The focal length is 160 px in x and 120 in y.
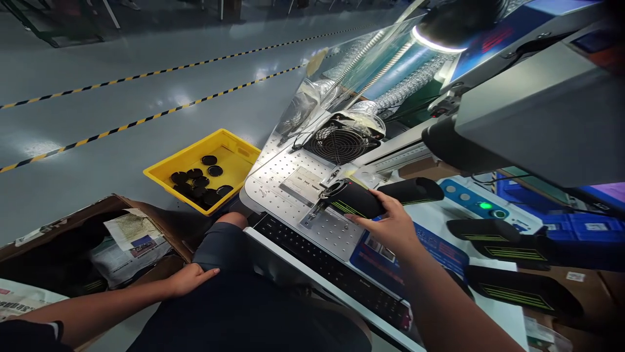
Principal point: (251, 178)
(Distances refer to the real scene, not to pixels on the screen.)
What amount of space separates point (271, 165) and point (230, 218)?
0.341m

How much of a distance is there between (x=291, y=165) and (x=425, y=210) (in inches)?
19.58

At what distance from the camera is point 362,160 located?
0.543m

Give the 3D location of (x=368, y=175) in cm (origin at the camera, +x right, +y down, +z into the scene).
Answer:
(38.9, -1.5, 51.6)

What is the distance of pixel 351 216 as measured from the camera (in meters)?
0.354

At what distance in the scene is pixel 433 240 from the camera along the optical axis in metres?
0.467

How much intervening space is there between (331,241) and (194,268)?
14.48 inches

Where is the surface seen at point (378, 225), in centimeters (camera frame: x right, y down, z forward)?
(25.3, 12.5, 31.0)

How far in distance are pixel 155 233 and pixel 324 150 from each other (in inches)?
24.74

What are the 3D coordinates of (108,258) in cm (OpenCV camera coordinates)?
(-57.1, 42.4, 62.2)

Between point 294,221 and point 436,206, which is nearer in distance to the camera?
point 294,221

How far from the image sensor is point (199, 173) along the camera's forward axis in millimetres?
860

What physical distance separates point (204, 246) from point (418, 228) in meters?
0.678

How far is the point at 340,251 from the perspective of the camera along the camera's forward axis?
14.72 inches

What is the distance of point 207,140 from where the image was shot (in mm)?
775

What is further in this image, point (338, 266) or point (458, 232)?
point (458, 232)

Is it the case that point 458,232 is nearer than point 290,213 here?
No

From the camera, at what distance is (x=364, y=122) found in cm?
40.0

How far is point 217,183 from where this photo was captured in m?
0.826

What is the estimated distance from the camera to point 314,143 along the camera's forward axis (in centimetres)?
48.6

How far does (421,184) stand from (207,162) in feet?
2.863
